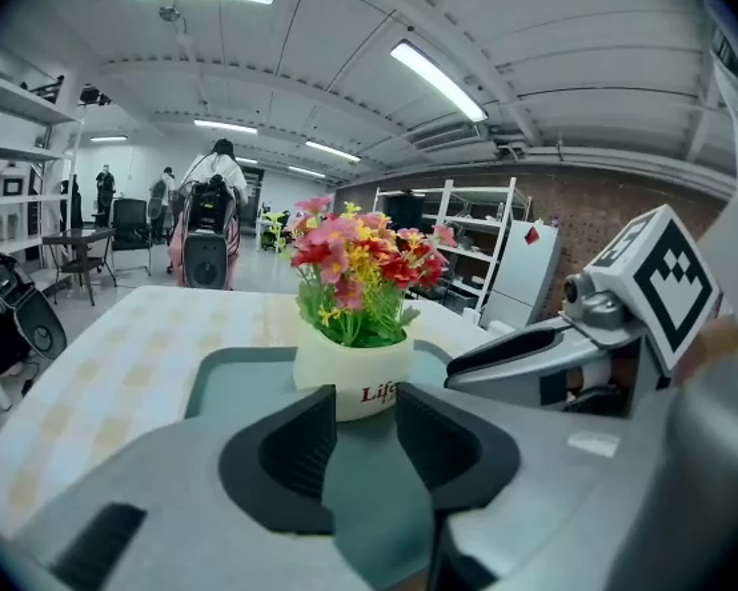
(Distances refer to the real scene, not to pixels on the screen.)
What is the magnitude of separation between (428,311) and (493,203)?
2981mm

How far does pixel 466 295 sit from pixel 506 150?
2.185m

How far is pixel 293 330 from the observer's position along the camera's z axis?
0.318 meters

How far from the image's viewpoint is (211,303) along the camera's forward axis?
0.319m

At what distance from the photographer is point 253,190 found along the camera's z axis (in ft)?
16.285

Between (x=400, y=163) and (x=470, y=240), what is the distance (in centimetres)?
300.2

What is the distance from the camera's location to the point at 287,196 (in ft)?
17.514

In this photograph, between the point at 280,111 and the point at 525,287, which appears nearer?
the point at 525,287

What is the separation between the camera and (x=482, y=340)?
1.480 feet

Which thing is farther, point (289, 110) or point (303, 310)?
point (289, 110)

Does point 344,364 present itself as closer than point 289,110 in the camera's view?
Yes

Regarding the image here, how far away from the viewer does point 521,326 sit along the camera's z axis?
1.886 metres

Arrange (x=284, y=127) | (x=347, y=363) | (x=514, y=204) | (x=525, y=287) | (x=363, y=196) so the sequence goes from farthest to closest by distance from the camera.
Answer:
(x=363, y=196) > (x=284, y=127) > (x=514, y=204) > (x=525, y=287) > (x=347, y=363)

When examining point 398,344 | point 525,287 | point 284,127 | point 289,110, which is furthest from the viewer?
point 284,127

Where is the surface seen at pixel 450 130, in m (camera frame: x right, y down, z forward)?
(1.241, -2.452, 2.367)

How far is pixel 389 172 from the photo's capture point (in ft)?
15.277

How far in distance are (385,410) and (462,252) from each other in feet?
9.072

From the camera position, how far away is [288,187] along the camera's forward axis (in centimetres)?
526.5

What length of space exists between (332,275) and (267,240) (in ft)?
19.229

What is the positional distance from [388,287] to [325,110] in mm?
4100

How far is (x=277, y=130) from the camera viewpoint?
350.4 centimetres

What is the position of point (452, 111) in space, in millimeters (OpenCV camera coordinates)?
(1180, -2545, 2082)

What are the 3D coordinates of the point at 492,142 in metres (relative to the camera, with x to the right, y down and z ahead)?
(1.700, -2.075, 2.092)
